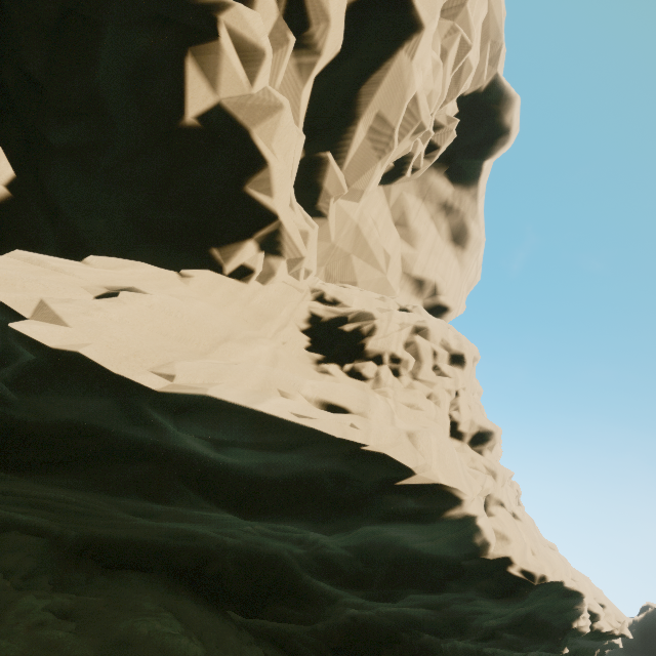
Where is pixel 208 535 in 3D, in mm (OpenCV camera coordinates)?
(-4008, 6966, 11008)

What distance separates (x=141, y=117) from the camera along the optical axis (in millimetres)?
8125

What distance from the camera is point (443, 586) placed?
29.3ft

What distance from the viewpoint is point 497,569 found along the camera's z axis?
8.65m

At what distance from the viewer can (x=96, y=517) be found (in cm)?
746

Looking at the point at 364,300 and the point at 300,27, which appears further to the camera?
the point at 364,300

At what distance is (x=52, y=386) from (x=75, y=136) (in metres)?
8.25

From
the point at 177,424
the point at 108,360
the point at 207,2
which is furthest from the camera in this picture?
the point at 207,2

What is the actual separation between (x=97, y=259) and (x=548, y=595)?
15.4 meters

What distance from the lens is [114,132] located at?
8.28m

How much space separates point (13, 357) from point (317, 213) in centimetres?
1302

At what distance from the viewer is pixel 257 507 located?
15.8 feet

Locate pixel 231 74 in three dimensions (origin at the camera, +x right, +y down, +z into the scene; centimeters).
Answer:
(-246, -644, 833)

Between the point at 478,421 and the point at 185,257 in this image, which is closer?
the point at 185,257

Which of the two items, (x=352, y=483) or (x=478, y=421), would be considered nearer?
(x=352, y=483)

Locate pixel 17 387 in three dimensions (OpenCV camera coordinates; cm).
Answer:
(-322, 62, 341)

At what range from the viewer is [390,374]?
376 inches

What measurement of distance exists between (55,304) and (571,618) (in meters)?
17.6

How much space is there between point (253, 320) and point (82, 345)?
18.3 feet

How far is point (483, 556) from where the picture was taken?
27.7ft

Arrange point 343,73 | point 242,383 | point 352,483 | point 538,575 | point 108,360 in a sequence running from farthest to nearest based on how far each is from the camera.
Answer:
point 343,73
point 538,575
point 352,483
point 242,383
point 108,360

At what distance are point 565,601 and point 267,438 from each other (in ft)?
43.8

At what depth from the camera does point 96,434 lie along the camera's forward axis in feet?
13.2
